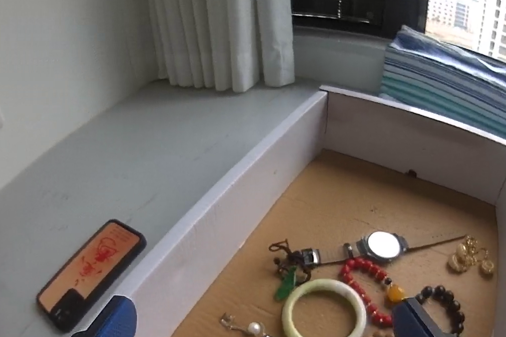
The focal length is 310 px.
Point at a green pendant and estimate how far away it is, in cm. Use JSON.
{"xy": [289, 281], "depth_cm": 29.6}
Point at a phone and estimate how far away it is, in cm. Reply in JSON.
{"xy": [85, 277], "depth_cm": 31.3}
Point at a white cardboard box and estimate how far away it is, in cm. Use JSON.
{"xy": [453, 155], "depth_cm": 35.5}
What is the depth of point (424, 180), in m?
0.403
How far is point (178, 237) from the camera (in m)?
0.230
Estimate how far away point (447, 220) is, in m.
0.345
